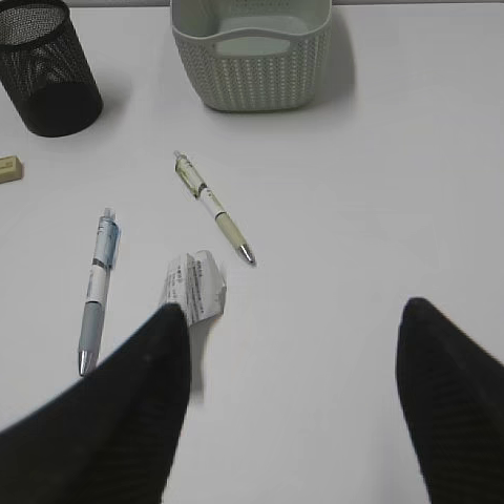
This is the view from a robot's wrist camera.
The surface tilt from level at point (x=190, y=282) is 71 degrees.
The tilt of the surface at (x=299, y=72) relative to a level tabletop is 81 degrees.
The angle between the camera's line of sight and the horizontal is 54 degrees.
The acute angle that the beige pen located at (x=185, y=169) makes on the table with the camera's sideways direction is 60 degrees.
